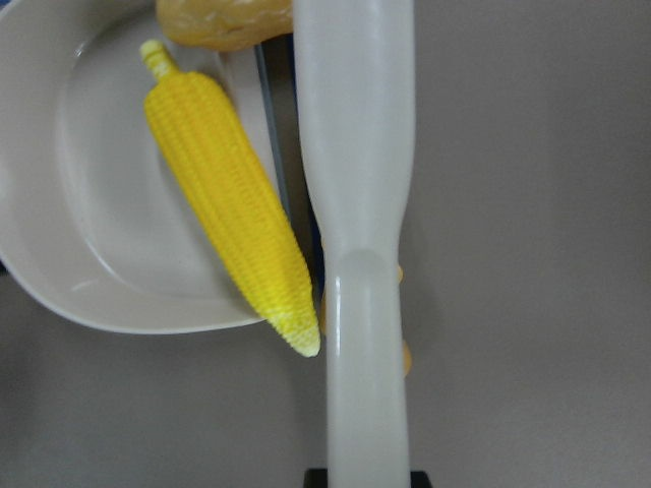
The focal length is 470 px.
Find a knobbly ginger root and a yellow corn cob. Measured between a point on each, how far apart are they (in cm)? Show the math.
Knobbly ginger root: at (214, 24), depth ~ 25.8 cm
Yellow corn cob: at (197, 131), depth ~ 27.1 cm
Gap in the image plane ~ 5.7 cm
Depth gap = 27.1 - 25.8 = 1.3 cm
Total distance = sqrt(gap in the image plane**2 + depth gap**2) = sqrt(5.7**2 + 1.3**2) = 5.8 cm
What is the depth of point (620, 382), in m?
0.298
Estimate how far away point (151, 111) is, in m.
0.276
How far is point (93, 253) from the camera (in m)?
0.330
